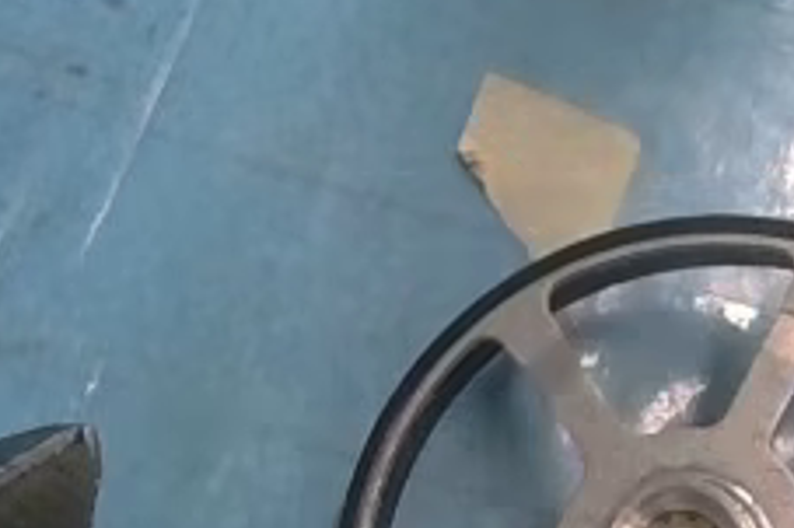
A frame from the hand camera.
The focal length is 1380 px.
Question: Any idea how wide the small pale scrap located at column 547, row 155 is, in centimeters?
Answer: 2.4 centimeters

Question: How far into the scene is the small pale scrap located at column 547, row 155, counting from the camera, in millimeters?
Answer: 190 millimeters

